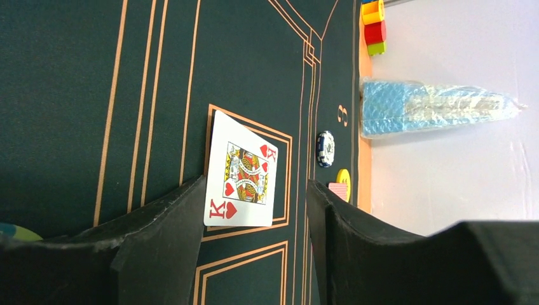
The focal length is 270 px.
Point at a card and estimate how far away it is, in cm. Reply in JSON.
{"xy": [242, 168], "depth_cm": 18.4}
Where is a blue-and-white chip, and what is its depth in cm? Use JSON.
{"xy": [324, 141], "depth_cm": 29.3}
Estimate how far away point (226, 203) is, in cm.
16.9
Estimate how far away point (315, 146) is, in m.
0.296
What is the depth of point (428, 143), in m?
0.509
